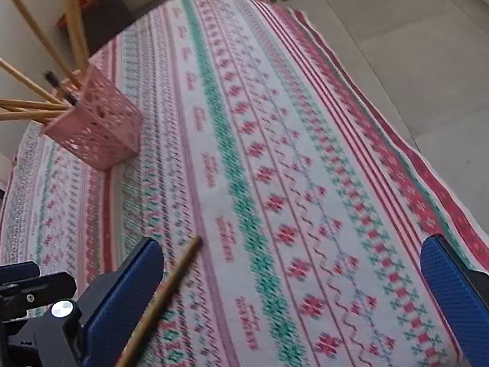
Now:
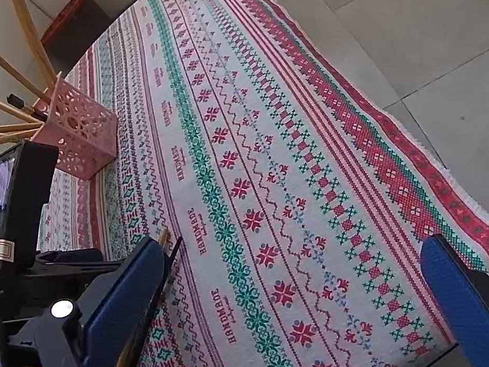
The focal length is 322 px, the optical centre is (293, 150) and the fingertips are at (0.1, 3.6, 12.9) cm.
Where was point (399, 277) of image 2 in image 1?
[423, 298]
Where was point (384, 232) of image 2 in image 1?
[413, 257]
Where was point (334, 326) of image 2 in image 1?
[360, 339]
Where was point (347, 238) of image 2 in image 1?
[379, 260]
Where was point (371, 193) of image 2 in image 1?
[404, 222]
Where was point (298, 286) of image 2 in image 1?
[328, 300]
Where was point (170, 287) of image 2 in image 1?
[188, 290]
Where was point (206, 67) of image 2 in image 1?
[244, 81]
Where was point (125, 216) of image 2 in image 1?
[144, 215]
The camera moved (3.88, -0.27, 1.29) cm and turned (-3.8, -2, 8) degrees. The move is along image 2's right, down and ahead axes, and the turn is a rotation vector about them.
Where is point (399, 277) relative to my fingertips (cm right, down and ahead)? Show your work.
Match in image 1: (423, 298)
Lens distortion: too large to triangulate
Estimated depth ≈ 16.1 cm
Right of the camera ≈ 5.9 cm
Down from the camera ≈ 7.0 cm
Offset = (right, down, depth) - fingertips = (5.9, 7.0, 16.1) - (0.1, 3.6, 12.9) = (5.8, 3.4, 3.2) cm
Between the fingers? no
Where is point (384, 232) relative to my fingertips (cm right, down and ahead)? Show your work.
Match in image 1: (413, 257)
Lens distortion: too large to triangulate
Estimated depth ≈ 17.6 cm
Right of the camera ≈ 5.3 cm
Down from the camera ≈ 4.7 cm
Offset = (right, down, depth) - fingertips = (5.3, 4.7, 17.6) - (0.1, 3.6, 12.9) = (5.2, 1.1, 4.7) cm
Between the fingers? no
